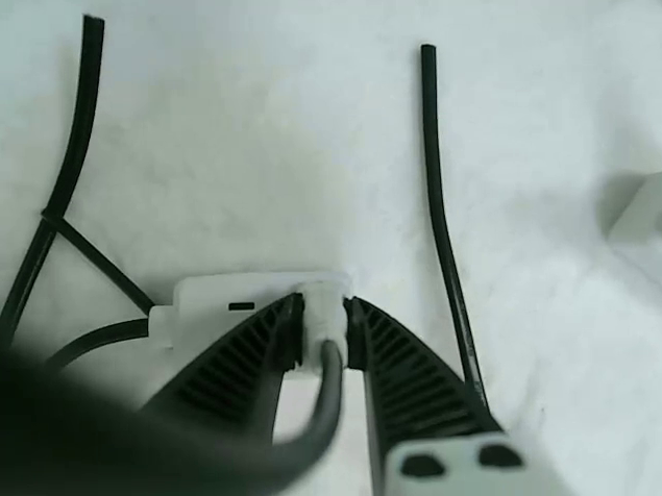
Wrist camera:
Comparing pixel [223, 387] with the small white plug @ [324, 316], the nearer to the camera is pixel [223, 387].
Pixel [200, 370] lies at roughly 10 cm from the camera.
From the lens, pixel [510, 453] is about 8 cm away.
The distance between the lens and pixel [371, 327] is 12 cm.
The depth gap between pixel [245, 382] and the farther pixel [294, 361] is 3 cm.
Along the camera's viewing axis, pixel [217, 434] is 8 cm out.
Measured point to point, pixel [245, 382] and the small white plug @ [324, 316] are 4 cm apart.
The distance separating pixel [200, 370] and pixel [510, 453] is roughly 6 cm.
